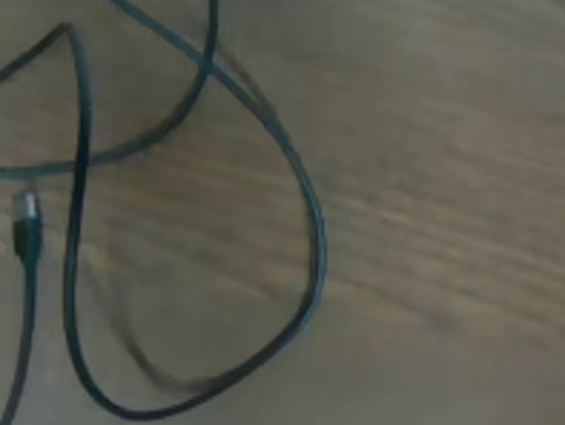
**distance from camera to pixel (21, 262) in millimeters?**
479mm

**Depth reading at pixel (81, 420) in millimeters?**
465mm

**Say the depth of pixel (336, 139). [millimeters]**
532mm

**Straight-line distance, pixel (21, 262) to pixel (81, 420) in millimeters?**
84mm

